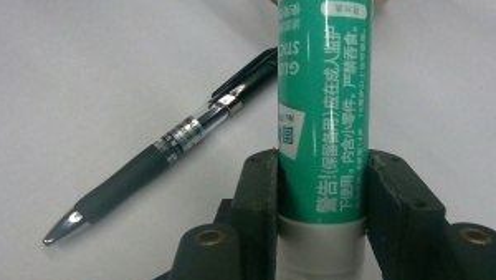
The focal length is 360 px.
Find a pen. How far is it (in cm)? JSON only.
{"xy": [157, 156], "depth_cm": 15.2}
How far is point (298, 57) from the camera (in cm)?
8.3
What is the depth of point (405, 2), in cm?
22.3
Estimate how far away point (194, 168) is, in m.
0.163
